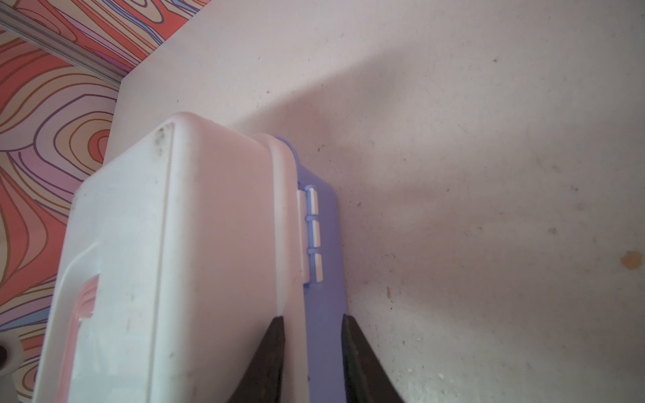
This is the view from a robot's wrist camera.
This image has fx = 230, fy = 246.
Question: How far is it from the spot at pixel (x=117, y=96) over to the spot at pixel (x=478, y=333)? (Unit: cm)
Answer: about 90.1cm

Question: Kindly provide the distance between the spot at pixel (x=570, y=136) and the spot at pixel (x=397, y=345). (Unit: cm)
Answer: about 14.6cm

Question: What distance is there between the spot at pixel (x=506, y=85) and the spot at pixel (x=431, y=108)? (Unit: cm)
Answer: about 4.1cm

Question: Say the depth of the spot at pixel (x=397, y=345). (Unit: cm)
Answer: about 14.5cm

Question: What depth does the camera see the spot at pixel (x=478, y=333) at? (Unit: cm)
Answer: about 12.5cm

